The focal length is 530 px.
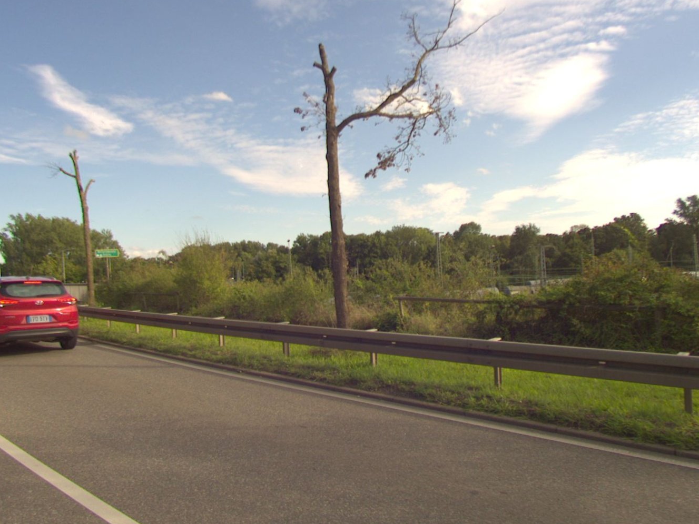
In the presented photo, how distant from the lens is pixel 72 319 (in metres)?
10.7

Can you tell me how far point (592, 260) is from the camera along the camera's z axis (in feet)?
35.6

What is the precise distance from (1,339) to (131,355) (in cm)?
235

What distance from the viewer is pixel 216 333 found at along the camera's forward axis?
10001 millimetres

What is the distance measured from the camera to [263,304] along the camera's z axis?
17409 millimetres

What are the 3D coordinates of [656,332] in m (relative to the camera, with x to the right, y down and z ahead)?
(5.05, 1.13, 8.77)

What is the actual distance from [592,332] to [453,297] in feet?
15.6

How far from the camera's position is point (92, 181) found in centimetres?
1729

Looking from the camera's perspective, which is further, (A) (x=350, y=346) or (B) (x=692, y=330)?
(B) (x=692, y=330)

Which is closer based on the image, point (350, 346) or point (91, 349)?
point (350, 346)

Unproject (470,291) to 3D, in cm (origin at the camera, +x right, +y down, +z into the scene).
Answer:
(303, 72, 1323)

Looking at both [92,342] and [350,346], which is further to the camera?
[92,342]

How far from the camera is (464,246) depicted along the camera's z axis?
44.2 feet

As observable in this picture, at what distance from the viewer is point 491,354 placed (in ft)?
20.2

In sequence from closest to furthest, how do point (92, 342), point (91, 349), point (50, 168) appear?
point (91, 349), point (92, 342), point (50, 168)

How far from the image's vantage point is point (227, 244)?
1817cm

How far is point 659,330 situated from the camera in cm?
870

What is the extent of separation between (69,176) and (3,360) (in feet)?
27.6

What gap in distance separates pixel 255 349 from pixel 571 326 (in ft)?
19.3

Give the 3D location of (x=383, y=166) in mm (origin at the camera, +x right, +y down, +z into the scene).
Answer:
(641, -1796, 10250)

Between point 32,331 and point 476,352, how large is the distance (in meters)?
8.72

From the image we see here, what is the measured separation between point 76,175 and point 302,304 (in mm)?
8497

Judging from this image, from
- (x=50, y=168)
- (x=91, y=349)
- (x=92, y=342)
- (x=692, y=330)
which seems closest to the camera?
(x=692, y=330)
